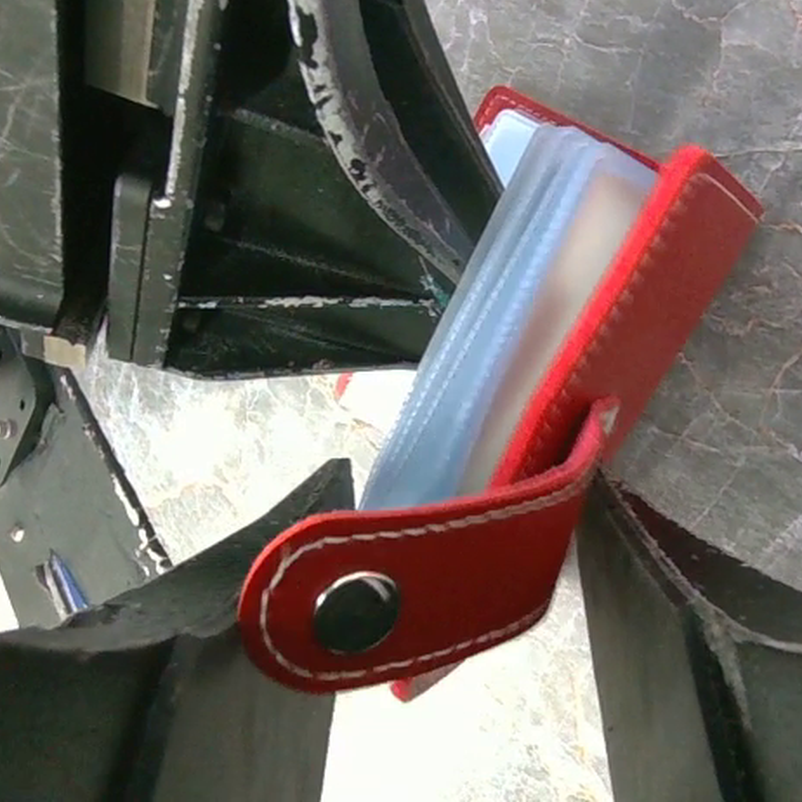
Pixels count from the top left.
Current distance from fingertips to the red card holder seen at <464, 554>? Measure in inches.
2.5 inches
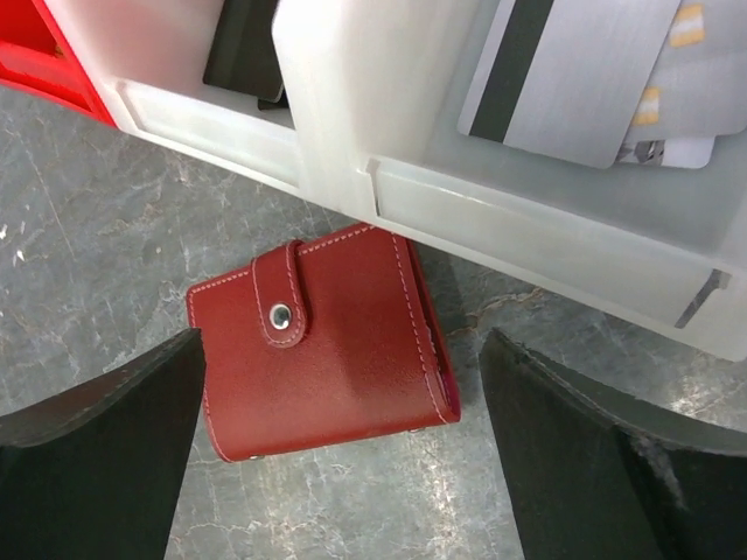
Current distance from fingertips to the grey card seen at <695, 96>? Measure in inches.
4.9 inches
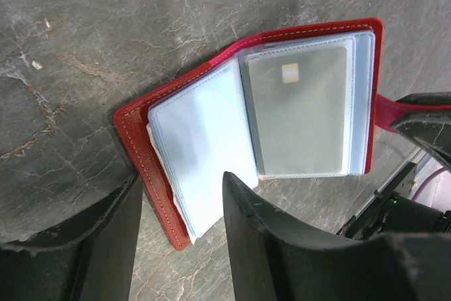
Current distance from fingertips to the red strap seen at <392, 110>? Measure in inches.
4.5 inches
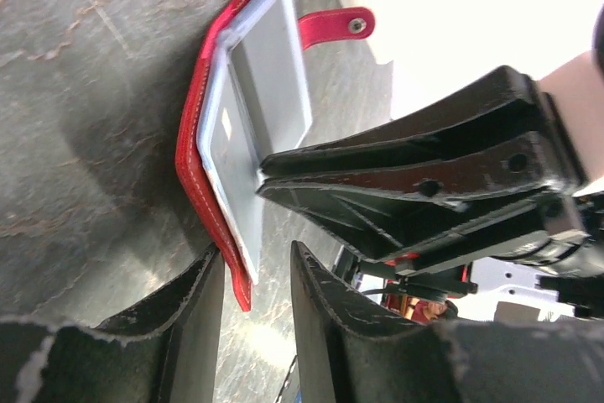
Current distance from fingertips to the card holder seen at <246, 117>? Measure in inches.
2.7 inches
